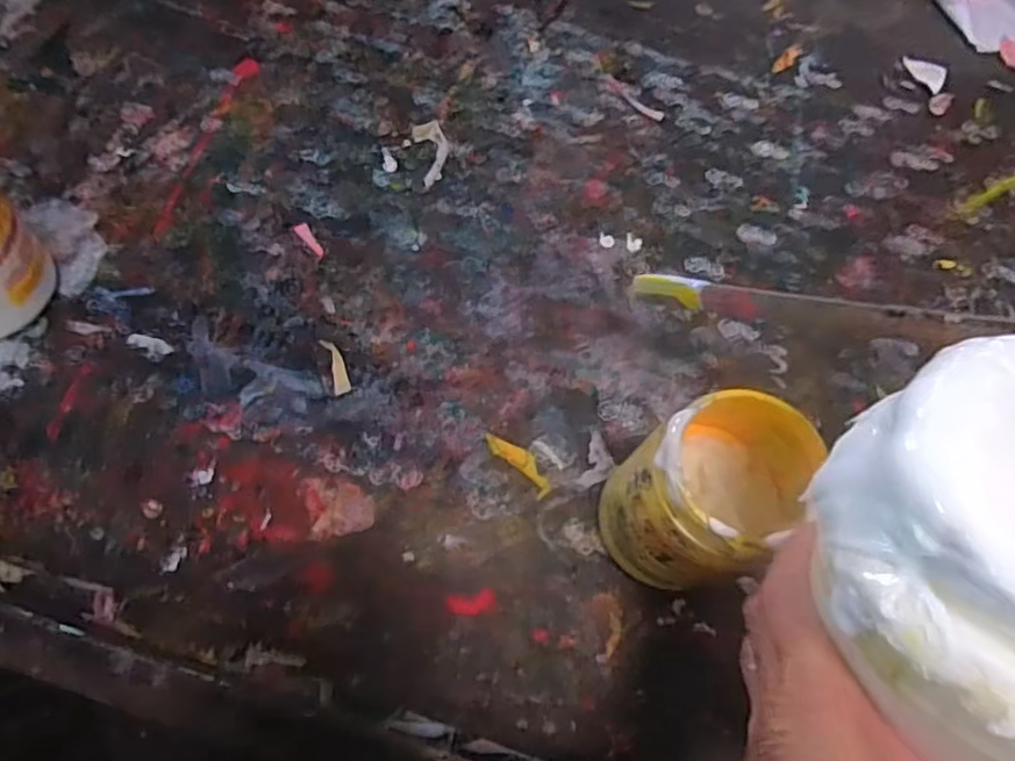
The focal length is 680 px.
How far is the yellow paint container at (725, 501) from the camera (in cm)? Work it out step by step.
Edges: (779, 398), (639, 582)
Real size ≈ 14.3 cm
Size in the image = √((779 − 639)² + (582 − 398)²) = 231 px
Depth = focal length × real size ÷ size in the image = 680 × 14.3 ÷ 231 = 42.1 cm
